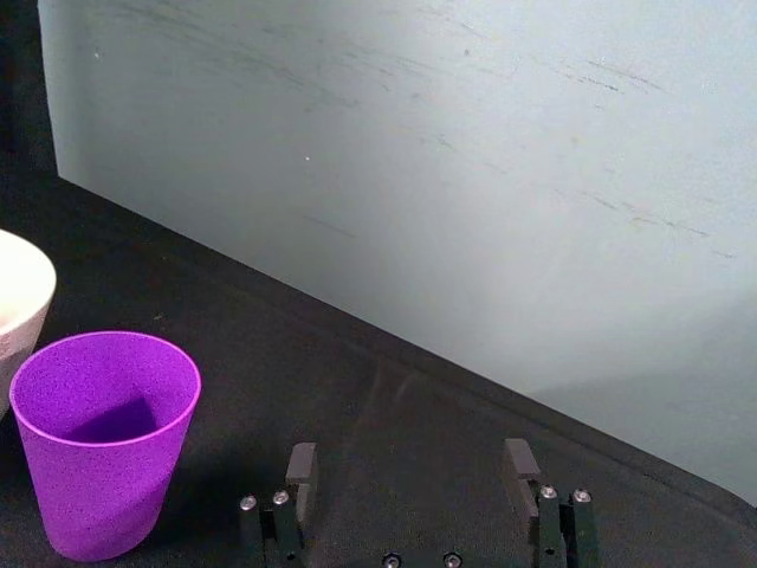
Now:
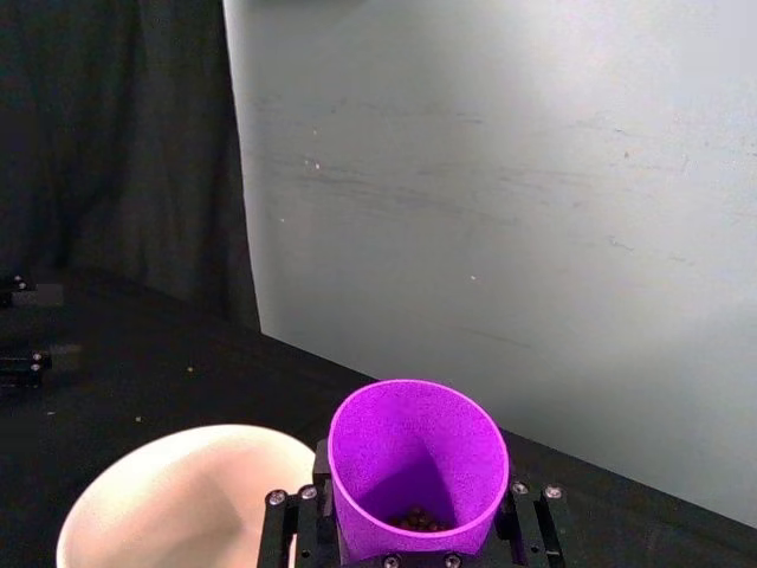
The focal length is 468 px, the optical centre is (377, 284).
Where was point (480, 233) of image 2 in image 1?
[319, 111]
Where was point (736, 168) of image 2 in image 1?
[551, 86]
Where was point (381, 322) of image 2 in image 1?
[206, 195]
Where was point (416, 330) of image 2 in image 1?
[243, 208]
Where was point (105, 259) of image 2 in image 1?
out of view
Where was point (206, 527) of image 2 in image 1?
out of view
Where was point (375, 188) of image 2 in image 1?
[212, 38]
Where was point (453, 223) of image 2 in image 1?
[293, 94]
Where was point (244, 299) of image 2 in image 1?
[36, 143]
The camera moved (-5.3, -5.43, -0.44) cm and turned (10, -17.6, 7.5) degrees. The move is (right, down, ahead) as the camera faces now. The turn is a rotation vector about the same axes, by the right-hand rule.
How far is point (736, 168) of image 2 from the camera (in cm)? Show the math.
In image 1: (551, 86)
Lens distortion: small
With the camera's turn undone = (551, 86) rotated by (-10, 17.6, -7.5) degrees = (695, 120)
Parallax in y = 120 - 168 = -48 px
Pixels from centre = 120 - 284 = -164 px
Depth = (focal length * move down - pixels from centre * move ahead) / parallax = (468 * (-5.43) - (-164) * (-0.44)) / (-48) = (-2541.24 - 72.16) / (-48) = -2613.4 / (-48) = 54.4 cm
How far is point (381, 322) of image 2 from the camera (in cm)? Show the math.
In image 1: (206, 195)
Lens distortion: small
With the camera's turn undone = (206, 195) rotated by (-10, 17.6, -7.5) degrees = (354, 293)
Parallax in y = 293 - 322 = -29 px
Pixels from centre = 293 - 284 = 9 px
Depth = (focal length * move down - pixels from centre * move ahead) / parallax = (468 * (-5.43) - 9 * (-0.44)) / (-29) = (-2541.24 - (-3.96)) / (-29) = -2537.28 / (-29) = 87.5 cm
